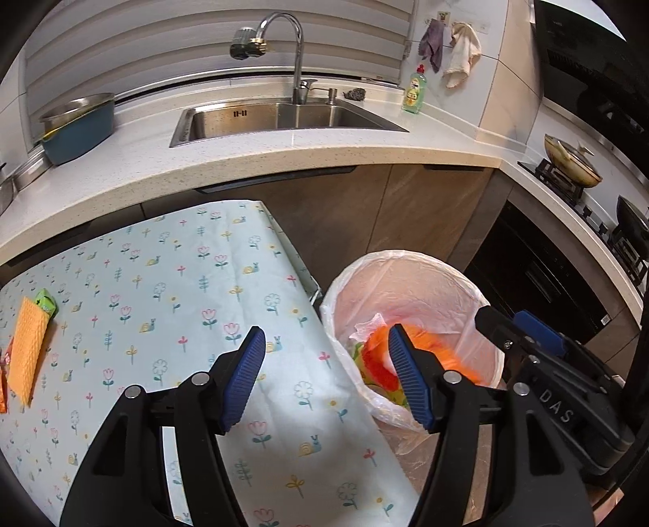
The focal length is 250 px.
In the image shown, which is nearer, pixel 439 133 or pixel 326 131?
pixel 326 131

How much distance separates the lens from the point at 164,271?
0.848 ft

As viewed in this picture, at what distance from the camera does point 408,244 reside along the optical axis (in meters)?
0.778

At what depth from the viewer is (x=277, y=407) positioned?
17.7 cm

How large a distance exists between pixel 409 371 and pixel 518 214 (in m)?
0.884

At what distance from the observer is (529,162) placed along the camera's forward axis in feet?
2.639

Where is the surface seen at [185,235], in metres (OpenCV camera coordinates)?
(-0.193, -0.038, 0.305)

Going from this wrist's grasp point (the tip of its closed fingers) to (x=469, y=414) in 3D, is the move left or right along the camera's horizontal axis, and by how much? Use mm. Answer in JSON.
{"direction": "right", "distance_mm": 43}

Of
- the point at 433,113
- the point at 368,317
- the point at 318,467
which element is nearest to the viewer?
the point at 318,467

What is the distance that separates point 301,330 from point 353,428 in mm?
104

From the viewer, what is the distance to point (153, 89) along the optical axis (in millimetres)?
560

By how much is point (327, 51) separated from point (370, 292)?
37.59 inches

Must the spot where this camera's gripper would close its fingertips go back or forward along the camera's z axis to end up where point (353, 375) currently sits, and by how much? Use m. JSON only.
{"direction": "forward", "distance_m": 0.086}

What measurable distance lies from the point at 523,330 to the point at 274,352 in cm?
19.6

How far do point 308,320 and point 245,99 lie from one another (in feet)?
2.712

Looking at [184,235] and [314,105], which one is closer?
[184,235]

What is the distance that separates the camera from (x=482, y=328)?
0.137 metres

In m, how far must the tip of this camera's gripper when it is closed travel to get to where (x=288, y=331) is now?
0.108

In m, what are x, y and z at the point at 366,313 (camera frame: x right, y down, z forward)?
(0.072, 0.087, 0.423)

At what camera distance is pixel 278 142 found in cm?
39.1

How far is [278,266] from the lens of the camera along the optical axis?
0.932ft

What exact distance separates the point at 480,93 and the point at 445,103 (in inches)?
7.11

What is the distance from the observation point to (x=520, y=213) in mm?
655

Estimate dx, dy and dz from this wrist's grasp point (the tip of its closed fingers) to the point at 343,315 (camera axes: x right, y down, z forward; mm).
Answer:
(28, 46, 244)

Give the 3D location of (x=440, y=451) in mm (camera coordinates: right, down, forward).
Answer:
(30, 49, 46)

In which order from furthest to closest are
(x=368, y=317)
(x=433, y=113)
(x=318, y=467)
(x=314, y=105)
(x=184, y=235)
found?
(x=433, y=113), (x=314, y=105), (x=368, y=317), (x=184, y=235), (x=318, y=467)

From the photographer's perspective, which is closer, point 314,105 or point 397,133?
point 397,133
